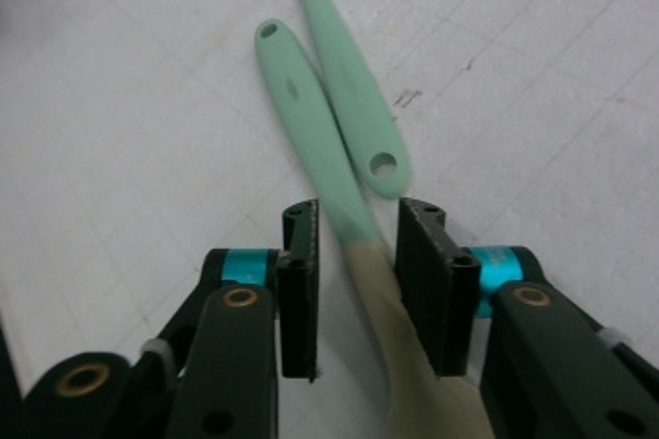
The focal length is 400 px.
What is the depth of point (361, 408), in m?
0.10
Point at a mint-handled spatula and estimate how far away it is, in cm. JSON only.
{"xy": [436, 406], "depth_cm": 8.1}
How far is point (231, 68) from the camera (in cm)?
16.3
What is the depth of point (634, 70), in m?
0.10
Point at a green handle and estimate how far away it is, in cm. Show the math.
Position in the image: (370, 132)
Edges: (331, 106), (378, 88)
Apparent size = √((378 − 331)² + (106 − 88)²) = 50 px
True size ≈ 1.6 cm
Depth = focal length × true size ÷ apparent size = 400 × 1.6 ÷ 50 = 12.8 cm
